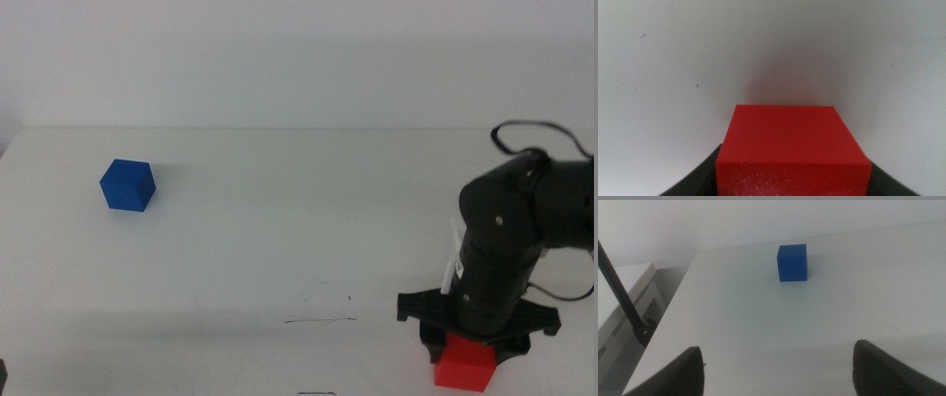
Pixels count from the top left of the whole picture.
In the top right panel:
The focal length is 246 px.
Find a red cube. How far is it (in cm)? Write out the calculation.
Position in the image: (792, 147)
Edge pixels: (720, 150), (862, 150)
Size in the image = 862 - 720 = 142 px
Physical size ≈ 5.4 cm
Depth = focal length * physical size / size in the image = 246 * 5.4 / 142 = 9.4 cm
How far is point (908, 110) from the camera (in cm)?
14.3
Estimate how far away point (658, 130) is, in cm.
14.8
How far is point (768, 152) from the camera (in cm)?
9.1
